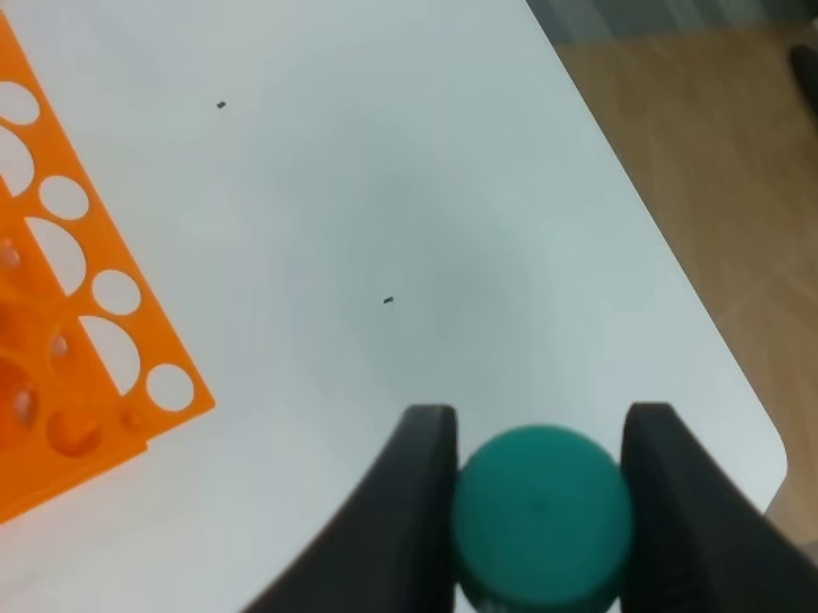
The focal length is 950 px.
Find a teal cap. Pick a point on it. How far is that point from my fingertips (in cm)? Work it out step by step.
Where the fingertips would meet: pixel (538, 474), depth ≈ 12.4 cm
Teal cap: pixel (541, 514), depth ≈ 10.5 cm
Ahead = object depth - fingertip depth = 10.5 - 12.4 = -1.9 cm
Right of the fingertips ≈ 0.0 cm
Down from the fingertips ≈ 0.0 cm
Total distance = √(ahead² + right² + down²) = √((-1.9)² + 0.0² + 0.0²) = 1.9 cm
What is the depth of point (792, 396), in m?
2.524
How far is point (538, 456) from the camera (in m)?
0.110
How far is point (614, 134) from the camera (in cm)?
247.4
